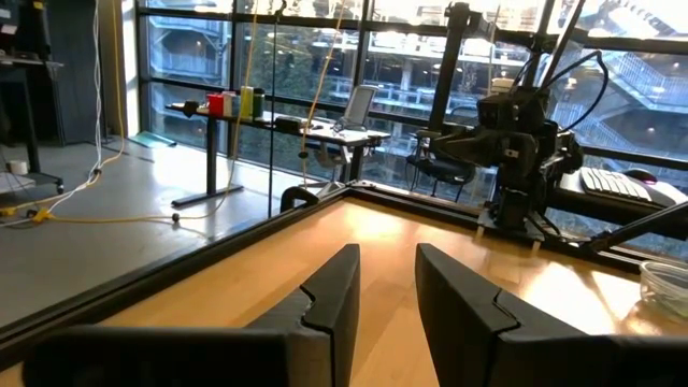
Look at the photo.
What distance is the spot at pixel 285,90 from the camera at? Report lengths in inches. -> about 116.5 inches
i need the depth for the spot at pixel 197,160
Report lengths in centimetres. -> about 345.7 centimetres
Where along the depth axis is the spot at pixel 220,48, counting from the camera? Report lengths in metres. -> about 3.145 metres
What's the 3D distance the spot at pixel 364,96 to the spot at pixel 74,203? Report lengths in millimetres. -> about 1937 millimetres
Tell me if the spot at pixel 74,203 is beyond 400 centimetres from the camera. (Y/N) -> N
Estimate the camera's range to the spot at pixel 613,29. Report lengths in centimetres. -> about 225.8 centimetres
